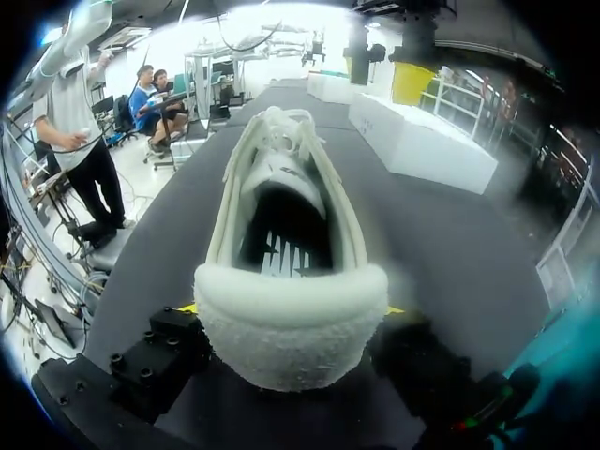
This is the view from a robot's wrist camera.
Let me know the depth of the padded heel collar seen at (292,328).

Approx. 44 millimetres

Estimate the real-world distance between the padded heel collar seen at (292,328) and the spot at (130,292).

Approx. 183 millimetres

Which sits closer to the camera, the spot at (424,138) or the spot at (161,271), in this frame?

The spot at (161,271)

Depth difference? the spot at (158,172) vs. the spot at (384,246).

Approx. 1567 millimetres

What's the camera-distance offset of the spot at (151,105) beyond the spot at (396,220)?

Approx. 1011 millimetres

